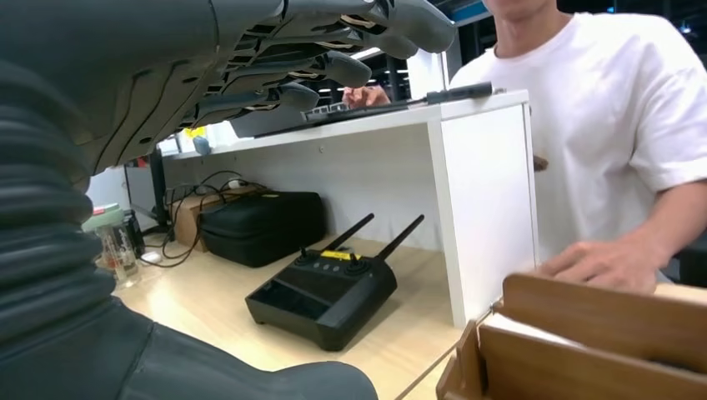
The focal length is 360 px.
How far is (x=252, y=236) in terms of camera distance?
69.4cm

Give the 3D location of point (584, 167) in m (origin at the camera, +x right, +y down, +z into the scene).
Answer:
(0.412, -0.063, 0.642)

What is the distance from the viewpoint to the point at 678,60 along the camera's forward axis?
539 mm

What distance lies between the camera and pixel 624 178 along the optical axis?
24.66 inches

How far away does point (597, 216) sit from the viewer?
2.119 ft

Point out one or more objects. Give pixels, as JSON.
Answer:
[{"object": "black case", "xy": [262, 226]}]

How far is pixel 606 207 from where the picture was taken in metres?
0.64

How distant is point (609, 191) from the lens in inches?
25.00

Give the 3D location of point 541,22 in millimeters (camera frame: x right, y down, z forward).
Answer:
(326, -315, 621)

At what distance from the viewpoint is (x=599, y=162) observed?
63.0 cm

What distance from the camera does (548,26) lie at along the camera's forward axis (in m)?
0.63
